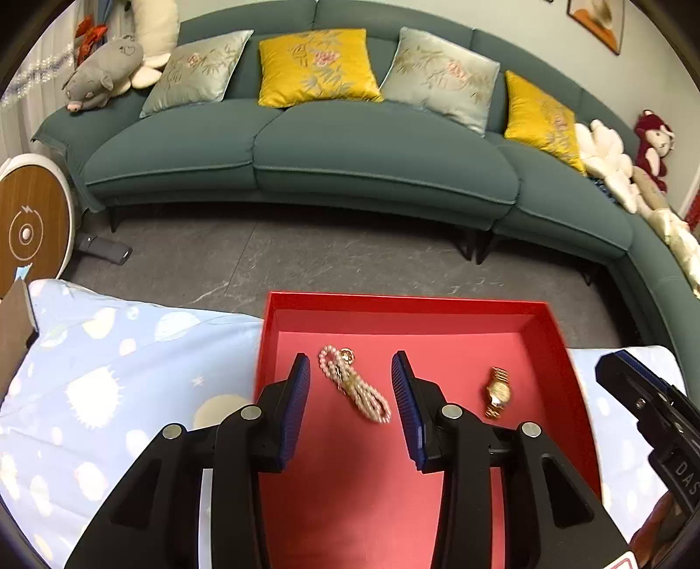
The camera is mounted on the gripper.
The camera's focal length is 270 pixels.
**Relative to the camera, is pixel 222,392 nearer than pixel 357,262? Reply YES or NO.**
YES

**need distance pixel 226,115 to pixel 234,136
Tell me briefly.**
Approximately 153 millimeters.

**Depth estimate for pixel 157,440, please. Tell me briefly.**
58 millimeters from the camera.

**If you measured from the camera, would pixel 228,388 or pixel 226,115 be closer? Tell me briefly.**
Closer: pixel 228,388

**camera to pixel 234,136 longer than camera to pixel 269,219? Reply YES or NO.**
NO

